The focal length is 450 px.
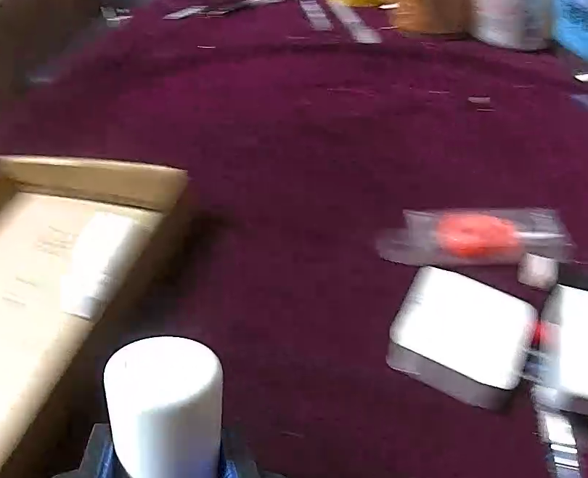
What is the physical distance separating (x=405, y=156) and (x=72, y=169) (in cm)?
23.0

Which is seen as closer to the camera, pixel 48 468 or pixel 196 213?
pixel 48 468

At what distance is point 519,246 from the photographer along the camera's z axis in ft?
0.719

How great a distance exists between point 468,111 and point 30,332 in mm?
345

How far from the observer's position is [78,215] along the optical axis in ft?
0.989

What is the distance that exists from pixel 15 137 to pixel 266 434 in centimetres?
44.1

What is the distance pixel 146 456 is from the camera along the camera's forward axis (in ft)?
0.276

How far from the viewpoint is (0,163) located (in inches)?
12.80

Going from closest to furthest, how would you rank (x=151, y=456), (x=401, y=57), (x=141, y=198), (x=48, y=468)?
(x=151, y=456) → (x=48, y=468) → (x=141, y=198) → (x=401, y=57)

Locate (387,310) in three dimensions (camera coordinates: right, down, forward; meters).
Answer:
(0.047, 0.033, 0.216)

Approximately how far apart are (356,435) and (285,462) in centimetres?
3.2

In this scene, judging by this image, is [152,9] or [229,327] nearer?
[229,327]

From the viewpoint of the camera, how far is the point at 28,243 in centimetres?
29.3

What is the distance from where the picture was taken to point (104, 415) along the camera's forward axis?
194mm

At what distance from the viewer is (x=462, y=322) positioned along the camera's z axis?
0.180 metres

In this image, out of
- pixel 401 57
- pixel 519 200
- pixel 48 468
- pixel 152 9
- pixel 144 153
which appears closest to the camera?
pixel 48 468

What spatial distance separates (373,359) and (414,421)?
35 mm

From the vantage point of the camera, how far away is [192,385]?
87mm

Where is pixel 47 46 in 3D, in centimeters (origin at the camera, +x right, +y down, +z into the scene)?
(-80.2, -72.9, 131.6)

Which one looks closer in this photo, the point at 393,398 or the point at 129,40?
the point at 393,398

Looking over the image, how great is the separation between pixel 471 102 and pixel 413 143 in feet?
0.259

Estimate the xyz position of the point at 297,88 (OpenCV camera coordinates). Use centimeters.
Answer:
(0.9, -12.8, 37.0)

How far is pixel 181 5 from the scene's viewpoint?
0.625 meters
